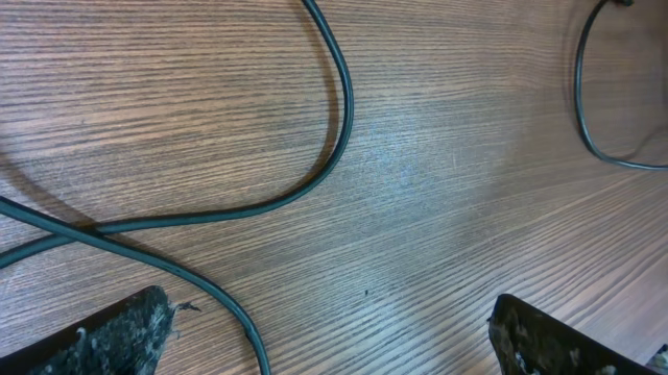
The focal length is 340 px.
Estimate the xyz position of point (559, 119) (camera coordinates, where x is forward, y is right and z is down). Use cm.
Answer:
(32.3, 21.7, -6.7)

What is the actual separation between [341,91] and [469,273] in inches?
7.03

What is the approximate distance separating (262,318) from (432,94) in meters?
0.185

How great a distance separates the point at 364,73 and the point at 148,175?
13.6 centimetres

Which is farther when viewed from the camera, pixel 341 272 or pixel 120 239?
pixel 341 272

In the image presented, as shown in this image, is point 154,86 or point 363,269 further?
point 363,269

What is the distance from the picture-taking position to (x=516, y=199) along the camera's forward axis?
11.71 inches

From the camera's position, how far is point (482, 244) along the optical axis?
0.279 m

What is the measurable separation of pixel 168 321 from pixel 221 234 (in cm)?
8.0

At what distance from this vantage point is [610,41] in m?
0.361

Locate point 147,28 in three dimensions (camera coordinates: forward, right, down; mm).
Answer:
(152, -85, -73)

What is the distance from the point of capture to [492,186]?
27.9cm

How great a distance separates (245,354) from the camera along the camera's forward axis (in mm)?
185

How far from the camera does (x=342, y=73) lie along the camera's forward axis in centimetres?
19.7

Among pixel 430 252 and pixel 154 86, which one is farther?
pixel 430 252

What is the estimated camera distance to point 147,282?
15.9cm

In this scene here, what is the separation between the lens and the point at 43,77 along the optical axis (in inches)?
5.33
